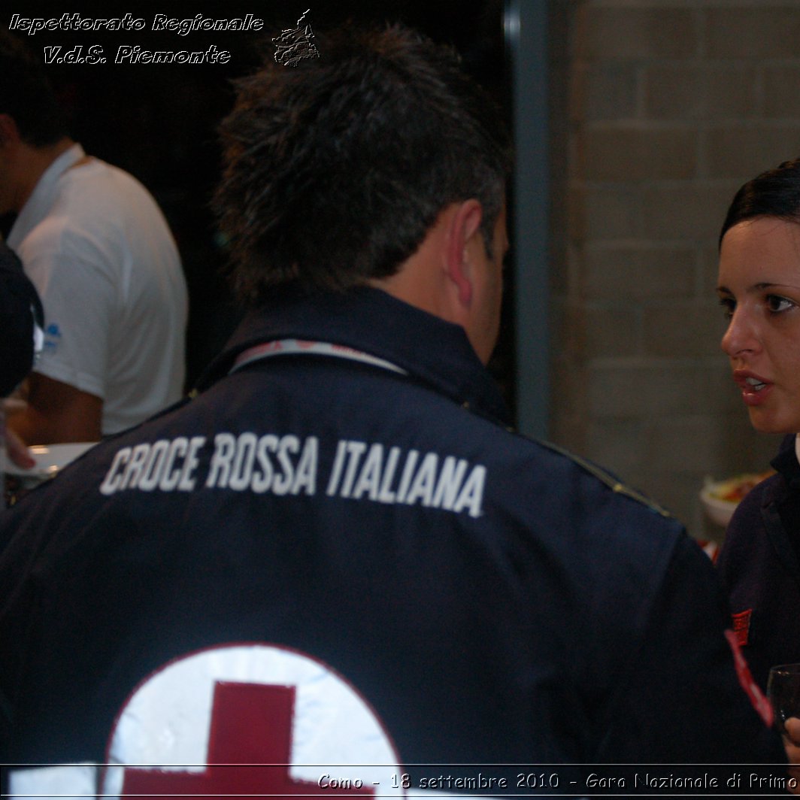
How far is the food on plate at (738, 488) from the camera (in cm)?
691.7
